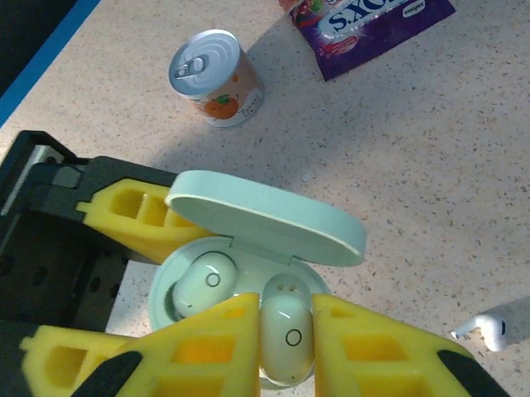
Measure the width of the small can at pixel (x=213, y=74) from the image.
~6.5 cm.
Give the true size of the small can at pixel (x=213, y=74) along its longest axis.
~9.4 cm.
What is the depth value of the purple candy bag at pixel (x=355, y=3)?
~33.8 cm.
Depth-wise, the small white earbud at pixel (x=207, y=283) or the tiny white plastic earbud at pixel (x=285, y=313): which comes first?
The tiny white plastic earbud.
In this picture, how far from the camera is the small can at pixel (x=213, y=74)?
~32.7 cm.
